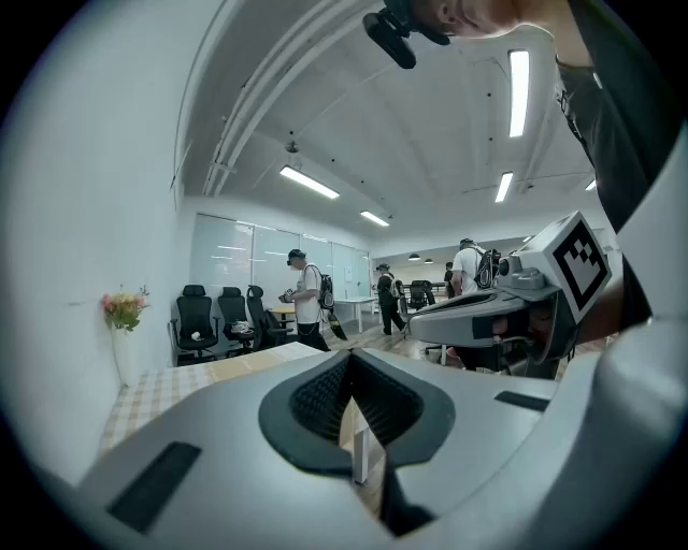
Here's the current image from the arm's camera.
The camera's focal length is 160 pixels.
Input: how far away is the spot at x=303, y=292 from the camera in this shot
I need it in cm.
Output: 162.1 cm
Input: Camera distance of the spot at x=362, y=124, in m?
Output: 1.774 m
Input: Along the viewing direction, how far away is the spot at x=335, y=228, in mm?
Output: 4210 mm
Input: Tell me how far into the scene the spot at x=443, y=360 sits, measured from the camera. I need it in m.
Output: 1.670 m
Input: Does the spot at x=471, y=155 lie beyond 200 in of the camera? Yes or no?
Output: no
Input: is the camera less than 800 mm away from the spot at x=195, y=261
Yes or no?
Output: no
